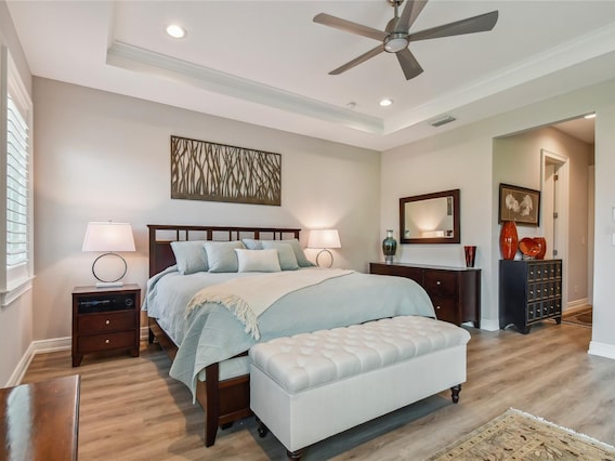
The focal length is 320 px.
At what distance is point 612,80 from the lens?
3.30m

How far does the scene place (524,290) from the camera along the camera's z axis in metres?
3.98

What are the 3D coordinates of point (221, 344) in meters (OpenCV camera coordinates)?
(-0.48, 0.64, 1.78)

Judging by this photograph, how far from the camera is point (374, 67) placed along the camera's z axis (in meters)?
3.31

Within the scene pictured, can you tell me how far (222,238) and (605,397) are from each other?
12.6ft

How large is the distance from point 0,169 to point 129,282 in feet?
5.92

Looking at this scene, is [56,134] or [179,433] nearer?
[179,433]

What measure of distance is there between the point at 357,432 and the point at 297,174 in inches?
141

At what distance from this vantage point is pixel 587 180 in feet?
19.4

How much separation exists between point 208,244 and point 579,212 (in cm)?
626

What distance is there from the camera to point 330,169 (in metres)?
5.20

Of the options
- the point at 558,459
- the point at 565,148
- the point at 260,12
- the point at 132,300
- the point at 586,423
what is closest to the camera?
the point at 558,459

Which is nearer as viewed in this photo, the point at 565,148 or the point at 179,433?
the point at 179,433

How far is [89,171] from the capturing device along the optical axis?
3.32 metres

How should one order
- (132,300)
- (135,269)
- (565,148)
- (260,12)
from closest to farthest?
(260,12) < (132,300) < (135,269) < (565,148)

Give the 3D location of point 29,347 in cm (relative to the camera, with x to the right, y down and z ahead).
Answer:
(-258, 109, 289)

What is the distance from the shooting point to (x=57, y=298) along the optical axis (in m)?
3.16

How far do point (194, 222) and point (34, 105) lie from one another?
1.91 meters

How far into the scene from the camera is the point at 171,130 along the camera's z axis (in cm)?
379

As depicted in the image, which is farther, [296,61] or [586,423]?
[296,61]

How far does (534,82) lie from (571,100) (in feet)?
1.94

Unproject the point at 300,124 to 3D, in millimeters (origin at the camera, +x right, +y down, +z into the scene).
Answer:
(-104, -1459, 4425)

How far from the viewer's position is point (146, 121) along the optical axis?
3636 millimetres
